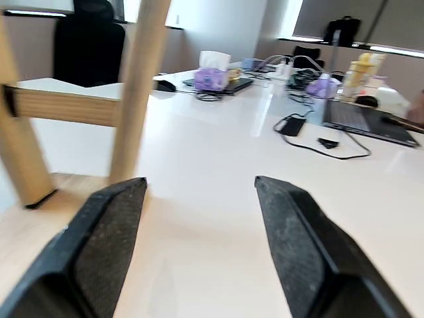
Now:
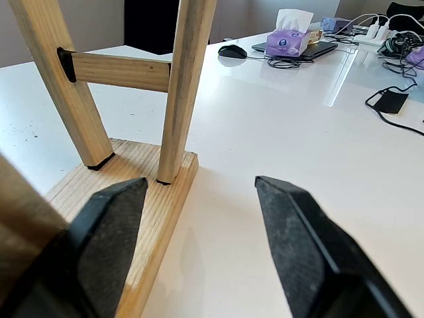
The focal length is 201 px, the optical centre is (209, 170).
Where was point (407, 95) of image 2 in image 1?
[305, 119]
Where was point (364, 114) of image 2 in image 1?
[273, 139]
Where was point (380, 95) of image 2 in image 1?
[285, 121]
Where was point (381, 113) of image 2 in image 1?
[285, 136]
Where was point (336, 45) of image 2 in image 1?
[252, 81]
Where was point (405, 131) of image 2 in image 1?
[304, 150]
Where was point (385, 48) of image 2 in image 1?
[291, 82]
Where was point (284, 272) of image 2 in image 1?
on the gripper
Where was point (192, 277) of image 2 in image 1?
out of view
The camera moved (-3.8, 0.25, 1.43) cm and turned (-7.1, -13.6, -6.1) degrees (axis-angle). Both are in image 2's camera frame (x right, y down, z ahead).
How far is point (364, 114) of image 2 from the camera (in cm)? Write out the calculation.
Match in image 1: (273, 139)
Lens distortion: small
With the camera's turn undone = (273, 139) rotated by (7.1, 13.6, 6.1) degrees = (339, 118)
Parallax in x = 339 - 364 = -25 px
Pixels from centre = 339 - 209 = 130 px
Depth = (focal length * move right - pixels from centre * move ahead) / parallax = (201 * (-3.8) - 130 * 1.43) / (-25) = (-763.8 - 185.9) / (-25) = -949.7 / (-25) = 38.0 cm
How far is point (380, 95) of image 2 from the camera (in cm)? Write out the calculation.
Match in image 1: (285, 121)
Lens distortion: small
With the camera's turn undone = (285, 121) rotated by (7.1, 13.6, 6.1) degrees = (358, 97)
Parallax in x = 358 - 380 = -22 px
Pixels from centre = 358 - 209 = 149 px
Depth = (focal length * move right - pixels from centre * move ahead) / parallax = (201 * (-3.8) - 149 * 1.43) / (-22) = (-763.8 - 213.07) / (-22) = -976.87 / (-22) = 44.4 cm
